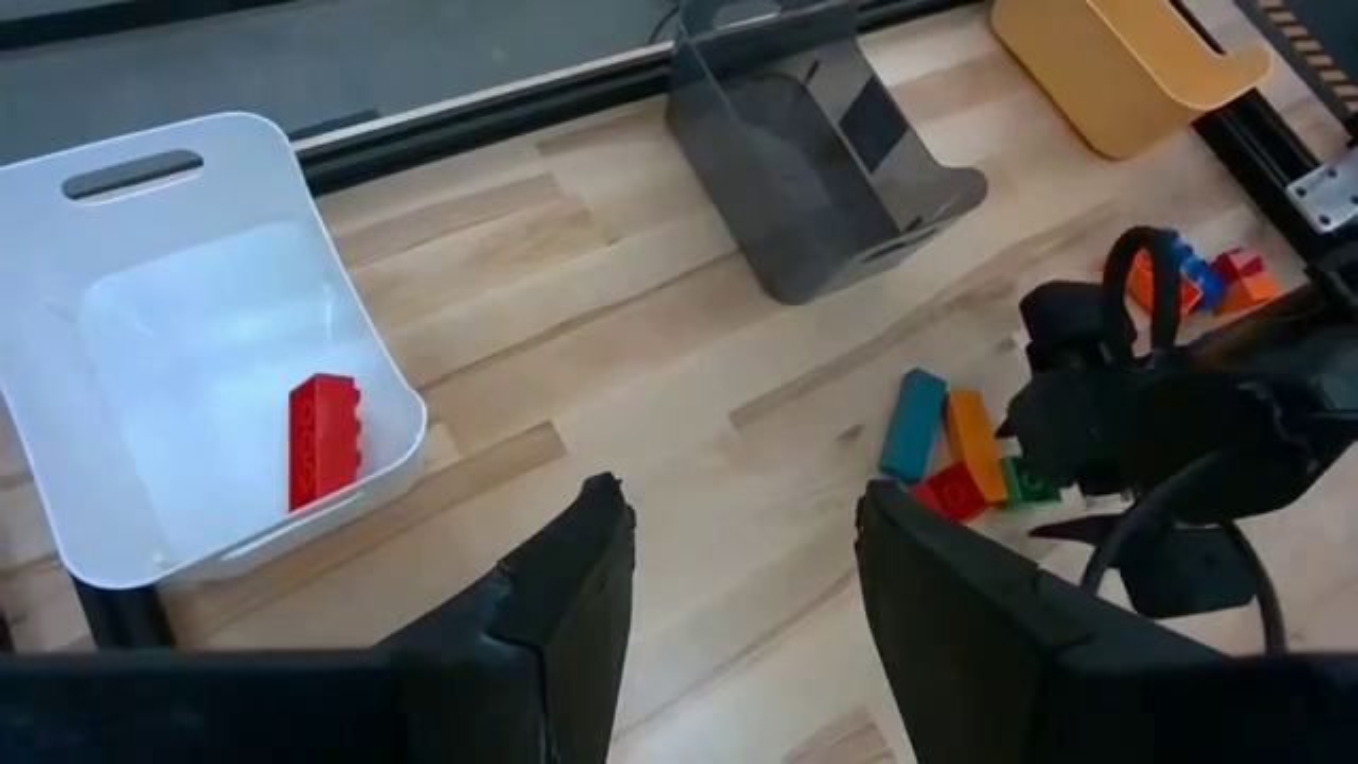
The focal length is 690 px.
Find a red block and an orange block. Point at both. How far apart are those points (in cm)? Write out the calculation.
Red block: at (323, 400), depth ≈ 33.1 cm
Orange block: at (972, 444), depth ≈ 43.7 cm
Gap in the image plane ≈ 35.9 cm
Depth gap = 43.7 - 33.1 = 10.6 cm
Distance = sqrt(gap in the image plane^2 + depth gap^2) = sqrt(35.9^2 + 10.6^2) = 37.4 cm
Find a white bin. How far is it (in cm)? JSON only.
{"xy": [181, 306], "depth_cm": 36.5}
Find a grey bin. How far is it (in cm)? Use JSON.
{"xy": [832, 189], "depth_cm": 49.9}
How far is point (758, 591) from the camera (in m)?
0.39
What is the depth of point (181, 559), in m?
0.33
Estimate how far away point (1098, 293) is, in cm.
38.9
